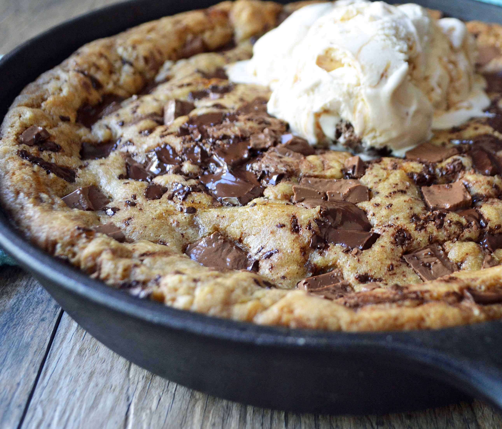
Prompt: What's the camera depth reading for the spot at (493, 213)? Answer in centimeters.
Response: roughly 24 cm

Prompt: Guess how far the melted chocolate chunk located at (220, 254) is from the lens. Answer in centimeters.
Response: roughly 23 cm

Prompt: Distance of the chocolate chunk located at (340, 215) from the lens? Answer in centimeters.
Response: roughly 24 cm

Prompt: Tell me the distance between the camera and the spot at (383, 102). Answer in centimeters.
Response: roughly 26 cm

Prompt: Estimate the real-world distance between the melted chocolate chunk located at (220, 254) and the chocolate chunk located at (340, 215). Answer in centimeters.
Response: roughly 4 cm

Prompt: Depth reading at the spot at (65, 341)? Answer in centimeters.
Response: roughly 24 cm

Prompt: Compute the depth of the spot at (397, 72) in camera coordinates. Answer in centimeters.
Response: roughly 26 cm

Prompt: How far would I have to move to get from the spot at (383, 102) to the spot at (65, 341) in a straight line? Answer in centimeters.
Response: roughly 14 cm

